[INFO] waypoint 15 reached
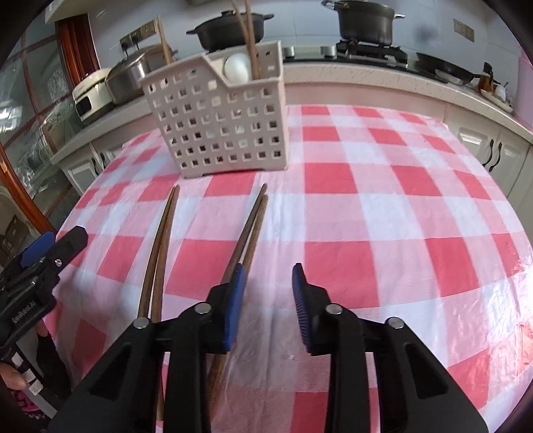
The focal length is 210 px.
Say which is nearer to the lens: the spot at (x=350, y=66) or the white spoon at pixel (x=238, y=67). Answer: The white spoon at pixel (x=238, y=67).
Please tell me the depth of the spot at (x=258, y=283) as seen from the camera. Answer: About 148 mm.
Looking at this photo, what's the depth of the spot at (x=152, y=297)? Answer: About 145 mm.
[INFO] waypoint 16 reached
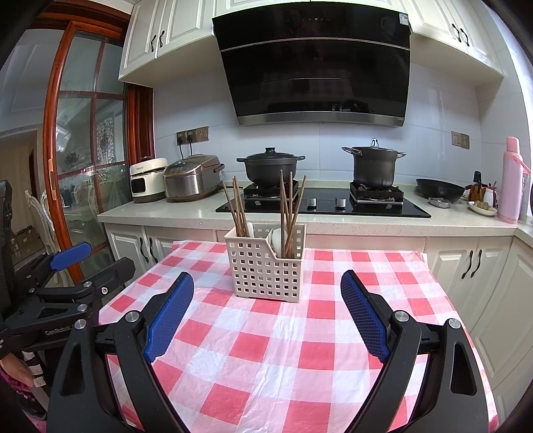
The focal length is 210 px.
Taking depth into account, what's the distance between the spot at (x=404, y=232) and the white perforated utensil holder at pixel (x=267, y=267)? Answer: About 449 mm.
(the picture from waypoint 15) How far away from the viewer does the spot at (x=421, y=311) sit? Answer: About 109 mm.
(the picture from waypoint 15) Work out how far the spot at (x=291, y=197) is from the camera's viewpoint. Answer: About 204 mm.
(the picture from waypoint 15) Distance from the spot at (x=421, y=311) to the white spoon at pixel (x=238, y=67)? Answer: About 291 mm.
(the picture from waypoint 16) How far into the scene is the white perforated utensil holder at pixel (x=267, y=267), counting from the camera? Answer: About 384 mm.
